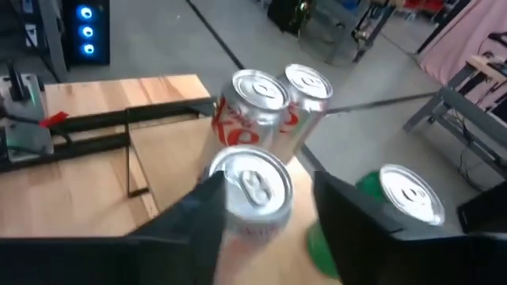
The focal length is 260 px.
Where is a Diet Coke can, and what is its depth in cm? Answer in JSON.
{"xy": [306, 85], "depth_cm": 25.9}
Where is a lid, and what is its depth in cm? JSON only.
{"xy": [410, 194], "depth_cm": 19.6}
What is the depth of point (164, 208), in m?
0.253
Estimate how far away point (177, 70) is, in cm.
197.4
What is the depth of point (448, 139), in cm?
265.2
